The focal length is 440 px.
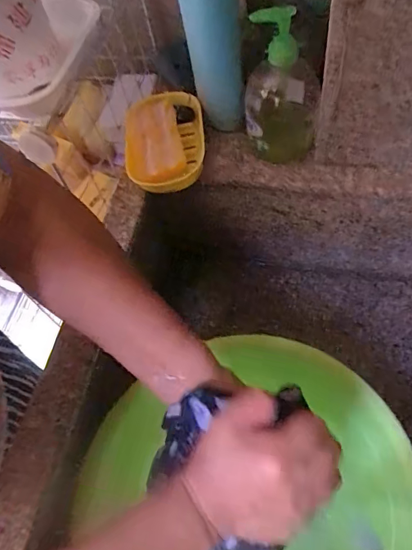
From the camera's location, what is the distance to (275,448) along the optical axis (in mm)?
307

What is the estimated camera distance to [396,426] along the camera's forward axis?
460 millimetres

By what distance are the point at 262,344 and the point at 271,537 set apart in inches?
9.18

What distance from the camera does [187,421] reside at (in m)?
0.367

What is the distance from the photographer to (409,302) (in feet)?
2.203

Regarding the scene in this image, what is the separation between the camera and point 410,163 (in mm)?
499

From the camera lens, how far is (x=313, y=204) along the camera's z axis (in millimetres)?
560

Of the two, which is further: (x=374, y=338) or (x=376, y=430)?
(x=374, y=338)

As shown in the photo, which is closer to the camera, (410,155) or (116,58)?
(410,155)

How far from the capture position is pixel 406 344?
2.080 feet

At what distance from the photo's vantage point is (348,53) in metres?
0.420

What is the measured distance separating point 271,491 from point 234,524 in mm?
43

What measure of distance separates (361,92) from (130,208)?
288mm

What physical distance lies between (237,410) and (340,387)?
0.716 ft

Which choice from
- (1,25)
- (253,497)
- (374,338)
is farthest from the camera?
(374,338)

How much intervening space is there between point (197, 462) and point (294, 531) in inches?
3.34

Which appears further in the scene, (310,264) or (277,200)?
(310,264)

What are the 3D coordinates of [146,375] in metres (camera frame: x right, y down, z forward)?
(-0.050, 0.086, 0.380)

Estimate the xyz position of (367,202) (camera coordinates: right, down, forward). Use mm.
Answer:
(200, -90, 531)

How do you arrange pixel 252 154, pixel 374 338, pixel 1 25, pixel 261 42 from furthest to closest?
pixel 374 338, pixel 252 154, pixel 261 42, pixel 1 25

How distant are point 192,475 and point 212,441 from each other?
0.027 m

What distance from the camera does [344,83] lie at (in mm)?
453

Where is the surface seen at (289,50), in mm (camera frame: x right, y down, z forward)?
(88, -235, 456)
